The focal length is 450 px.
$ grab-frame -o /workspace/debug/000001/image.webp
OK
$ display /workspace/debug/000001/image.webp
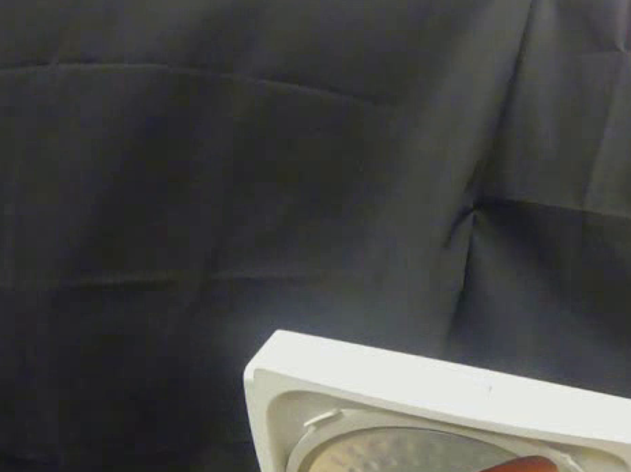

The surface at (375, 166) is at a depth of eighty-six centimetres.
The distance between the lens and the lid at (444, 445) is eighteen centimetres.
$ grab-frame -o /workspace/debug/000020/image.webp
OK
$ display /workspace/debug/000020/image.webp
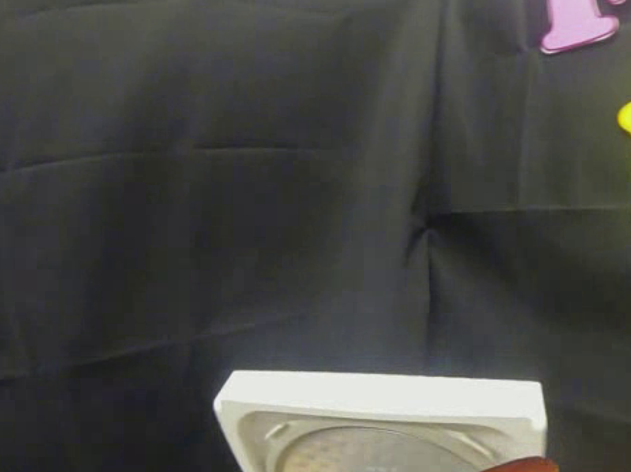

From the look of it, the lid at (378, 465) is twenty-six centimetres from the camera.
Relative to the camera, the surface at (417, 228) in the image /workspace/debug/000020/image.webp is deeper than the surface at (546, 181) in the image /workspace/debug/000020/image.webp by thirty-two centimetres.
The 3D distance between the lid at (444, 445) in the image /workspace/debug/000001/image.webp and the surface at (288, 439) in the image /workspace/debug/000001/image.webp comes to nine centimetres.
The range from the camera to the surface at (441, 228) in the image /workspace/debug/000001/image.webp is ninety centimetres.
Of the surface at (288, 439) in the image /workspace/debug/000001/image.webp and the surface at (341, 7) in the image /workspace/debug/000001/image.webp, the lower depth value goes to the surface at (288, 439) in the image /workspace/debug/000001/image.webp.
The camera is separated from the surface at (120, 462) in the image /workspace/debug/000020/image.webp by eighty-five centimetres.
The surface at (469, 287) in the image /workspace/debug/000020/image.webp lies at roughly eighty-seven centimetres from the camera.
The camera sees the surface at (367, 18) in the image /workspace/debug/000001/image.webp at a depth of eighty-two centimetres.
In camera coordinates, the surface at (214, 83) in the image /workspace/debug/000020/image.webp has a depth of ninety-one centimetres.
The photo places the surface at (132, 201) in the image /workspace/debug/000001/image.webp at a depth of eighty-five centimetres.
